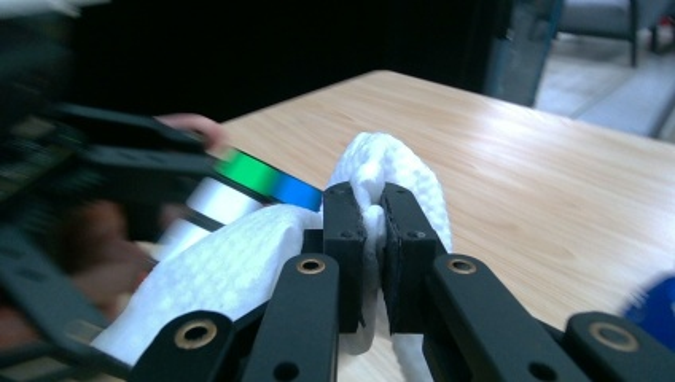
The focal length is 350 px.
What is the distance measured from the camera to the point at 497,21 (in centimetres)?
121.8

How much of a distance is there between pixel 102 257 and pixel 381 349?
0.510 feet

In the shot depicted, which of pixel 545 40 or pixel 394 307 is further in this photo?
pixel 545 40

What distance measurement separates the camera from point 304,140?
16.89 inches

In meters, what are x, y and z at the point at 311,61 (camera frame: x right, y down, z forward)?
(-0.091, -0.468, 1.248)

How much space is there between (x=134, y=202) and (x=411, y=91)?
47.7 centimetres

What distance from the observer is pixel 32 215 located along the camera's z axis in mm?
108

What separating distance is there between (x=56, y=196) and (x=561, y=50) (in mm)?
3530

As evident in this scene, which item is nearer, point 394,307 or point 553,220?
point 394,307

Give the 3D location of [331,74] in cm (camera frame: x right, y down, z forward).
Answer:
(-1.7, -45.1, 133.6)

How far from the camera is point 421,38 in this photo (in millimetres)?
1328

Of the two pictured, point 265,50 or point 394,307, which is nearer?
point 394,307

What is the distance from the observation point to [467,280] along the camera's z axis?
6.4 centimetres

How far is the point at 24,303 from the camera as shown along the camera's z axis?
0.09m

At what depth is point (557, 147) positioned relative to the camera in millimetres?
385

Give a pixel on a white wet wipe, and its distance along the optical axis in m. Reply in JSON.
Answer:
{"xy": [239, 276], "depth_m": 0.075}

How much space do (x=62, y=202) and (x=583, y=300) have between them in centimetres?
28.6

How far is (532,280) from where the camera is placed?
240 mm
